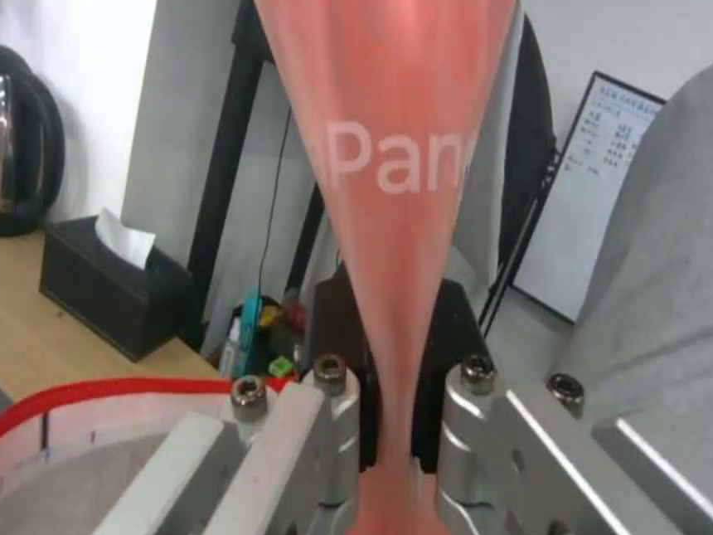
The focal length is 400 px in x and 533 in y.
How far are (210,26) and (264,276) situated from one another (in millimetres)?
553

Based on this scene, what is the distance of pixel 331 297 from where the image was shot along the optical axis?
121 mm

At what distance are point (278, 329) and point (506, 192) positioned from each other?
869 millimetres

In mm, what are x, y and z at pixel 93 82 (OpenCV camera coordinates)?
(-483, -256, 714)

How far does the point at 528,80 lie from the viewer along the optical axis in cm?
125.7

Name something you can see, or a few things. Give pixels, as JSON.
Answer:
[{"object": "cup", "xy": [387, 187]}]

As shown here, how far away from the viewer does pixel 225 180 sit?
81.6 cm

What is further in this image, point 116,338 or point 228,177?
point 228,177

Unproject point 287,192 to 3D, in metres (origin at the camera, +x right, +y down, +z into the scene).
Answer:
(-0.196, -0.163, 1.152)

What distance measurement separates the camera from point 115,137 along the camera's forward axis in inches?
28.11

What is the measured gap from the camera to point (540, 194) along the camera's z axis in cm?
161.8

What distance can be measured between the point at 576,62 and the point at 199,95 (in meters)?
2.03

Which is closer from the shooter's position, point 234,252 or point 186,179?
point 186,179

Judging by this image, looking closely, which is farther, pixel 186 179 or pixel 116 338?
pixel 186 179

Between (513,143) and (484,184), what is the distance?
0.14 m

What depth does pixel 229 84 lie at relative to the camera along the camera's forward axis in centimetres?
77.0

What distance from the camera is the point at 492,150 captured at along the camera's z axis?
4.225ft

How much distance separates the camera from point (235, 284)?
105.5 cm
